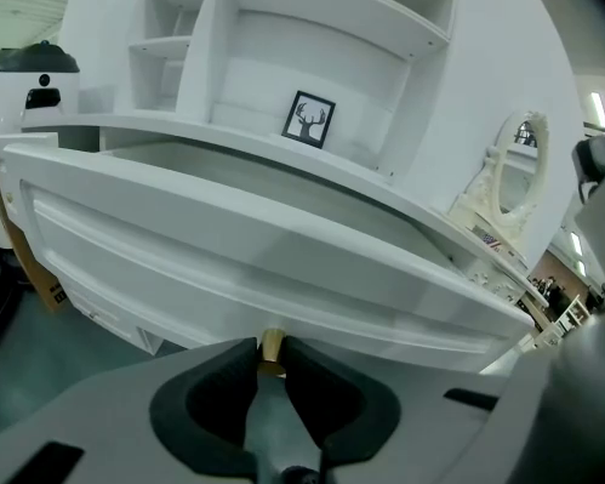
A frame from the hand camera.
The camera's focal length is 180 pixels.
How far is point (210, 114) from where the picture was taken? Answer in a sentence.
It's roughly 60.7 cm from the lens.
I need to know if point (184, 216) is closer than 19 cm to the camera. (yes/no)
yes
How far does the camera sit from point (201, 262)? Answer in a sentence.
The camera is 10.5 cm from point (201, 262).
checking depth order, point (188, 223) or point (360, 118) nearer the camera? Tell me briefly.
Point (188, 223), by the look of it.
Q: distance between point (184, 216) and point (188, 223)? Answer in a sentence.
It's about 0.5 cm.
